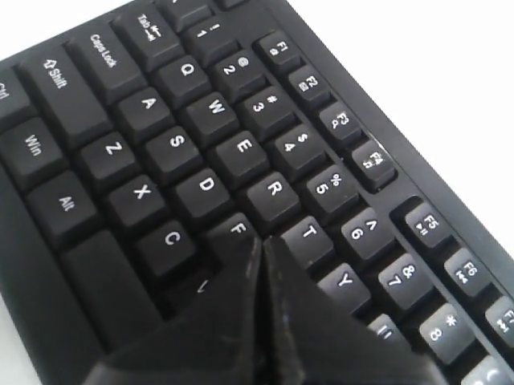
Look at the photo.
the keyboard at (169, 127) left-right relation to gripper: left
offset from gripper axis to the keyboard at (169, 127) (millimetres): 32 to the left and 41 up
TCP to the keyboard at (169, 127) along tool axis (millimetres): 38
